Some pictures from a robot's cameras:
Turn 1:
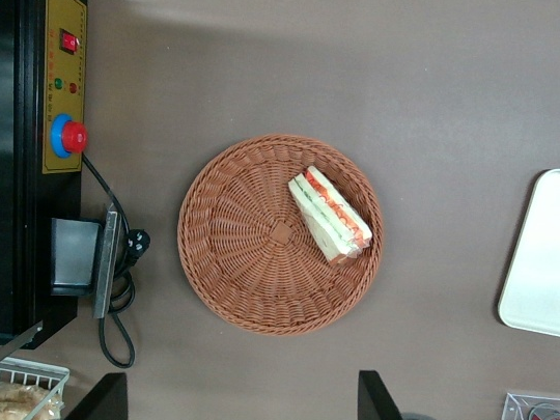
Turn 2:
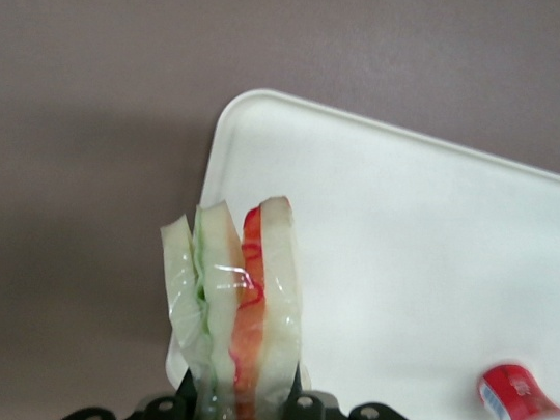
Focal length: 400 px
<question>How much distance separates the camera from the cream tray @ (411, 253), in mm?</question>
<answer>approximately 322 mm</answer>
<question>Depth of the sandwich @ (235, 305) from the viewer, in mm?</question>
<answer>approximately 141 mm</answer>
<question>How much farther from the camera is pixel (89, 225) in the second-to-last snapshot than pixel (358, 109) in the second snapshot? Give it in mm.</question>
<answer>248 mm</answer>
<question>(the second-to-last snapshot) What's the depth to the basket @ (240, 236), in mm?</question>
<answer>approximately 609 mm</answer>
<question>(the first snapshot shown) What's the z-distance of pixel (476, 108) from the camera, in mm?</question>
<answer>approximately 598 mm</answer>
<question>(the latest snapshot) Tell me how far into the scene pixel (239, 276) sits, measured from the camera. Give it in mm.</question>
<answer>approximately 146 mm</answer>
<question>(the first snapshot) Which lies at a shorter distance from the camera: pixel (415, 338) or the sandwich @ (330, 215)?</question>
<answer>the sandwich @ (330, 215)</answer>
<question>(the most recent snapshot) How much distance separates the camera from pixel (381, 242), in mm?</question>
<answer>approximately 321 mm</answer>
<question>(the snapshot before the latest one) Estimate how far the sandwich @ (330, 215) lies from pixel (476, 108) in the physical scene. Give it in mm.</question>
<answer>approximately 294 mm</answer>
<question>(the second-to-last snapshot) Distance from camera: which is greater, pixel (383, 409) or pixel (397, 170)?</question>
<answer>pixel (397, 170)</answer>
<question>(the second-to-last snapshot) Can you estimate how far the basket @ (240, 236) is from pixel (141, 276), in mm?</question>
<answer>approximately 171 mm</answer>
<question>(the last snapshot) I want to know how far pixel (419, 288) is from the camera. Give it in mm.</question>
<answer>approximately 329 mm</answer>
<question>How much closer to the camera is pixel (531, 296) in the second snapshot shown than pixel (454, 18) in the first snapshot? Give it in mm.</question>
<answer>256 mm</answer>
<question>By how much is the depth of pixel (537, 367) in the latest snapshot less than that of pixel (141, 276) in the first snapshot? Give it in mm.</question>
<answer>291 mm</answer>
